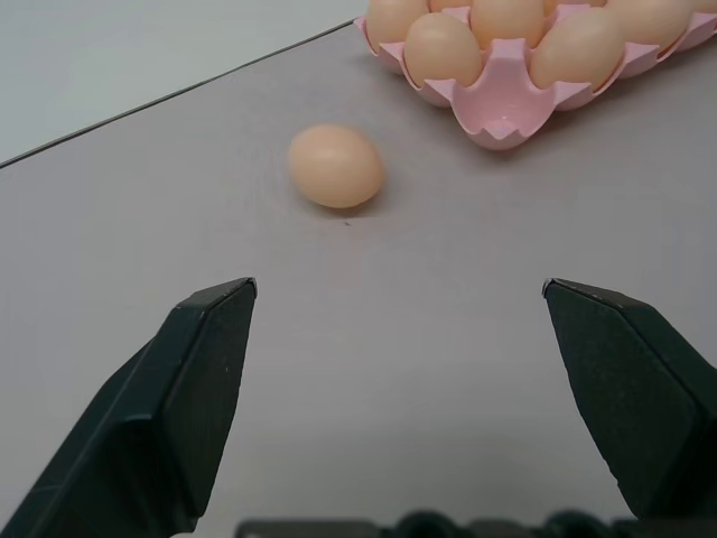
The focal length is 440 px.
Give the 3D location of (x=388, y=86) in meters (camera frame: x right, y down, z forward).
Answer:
(0.018, -0.116, 0.274)

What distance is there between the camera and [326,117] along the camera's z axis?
263 mm

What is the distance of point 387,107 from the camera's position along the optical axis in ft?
0.863

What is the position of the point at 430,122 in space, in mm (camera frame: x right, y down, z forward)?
(41, -85, 252)

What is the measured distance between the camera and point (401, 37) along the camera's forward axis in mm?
249

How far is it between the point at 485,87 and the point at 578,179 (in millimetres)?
68

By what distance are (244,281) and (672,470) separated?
81mm

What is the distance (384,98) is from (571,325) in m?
0.214

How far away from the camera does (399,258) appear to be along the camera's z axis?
20.1 cm

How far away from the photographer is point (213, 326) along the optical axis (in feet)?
0.244

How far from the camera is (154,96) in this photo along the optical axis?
29.0cm

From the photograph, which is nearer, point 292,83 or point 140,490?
point 140,490

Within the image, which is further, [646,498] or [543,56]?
[543,56]

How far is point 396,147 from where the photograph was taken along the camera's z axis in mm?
243

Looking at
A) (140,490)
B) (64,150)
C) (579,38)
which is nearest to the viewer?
(140,490)

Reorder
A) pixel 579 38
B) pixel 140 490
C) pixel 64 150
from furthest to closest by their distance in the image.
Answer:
pixel 64 150
pixel 579 38
pixel 140 490

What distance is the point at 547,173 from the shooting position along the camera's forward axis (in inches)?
8.74

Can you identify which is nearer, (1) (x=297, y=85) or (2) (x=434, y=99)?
(2) (x=434, y=99)

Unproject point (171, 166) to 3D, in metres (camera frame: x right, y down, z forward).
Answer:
(-0.107, -0.061, 0.252)

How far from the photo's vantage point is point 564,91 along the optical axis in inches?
8.34

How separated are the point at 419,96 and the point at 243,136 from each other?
0.354 feet

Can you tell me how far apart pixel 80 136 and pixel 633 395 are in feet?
1.050

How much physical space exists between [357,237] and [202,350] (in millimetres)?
145
